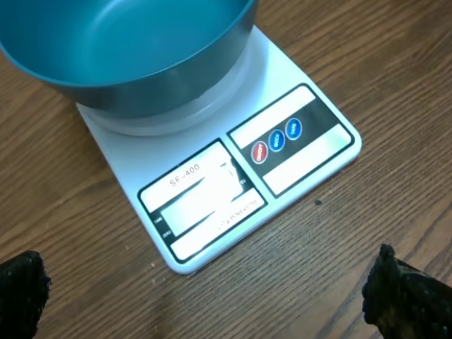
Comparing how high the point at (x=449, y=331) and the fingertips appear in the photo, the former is lower.
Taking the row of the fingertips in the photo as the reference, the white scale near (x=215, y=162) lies above it.
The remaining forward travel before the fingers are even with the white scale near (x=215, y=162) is 132 mm.
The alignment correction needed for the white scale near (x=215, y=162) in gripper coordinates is 2 mm right and 34 mm down.
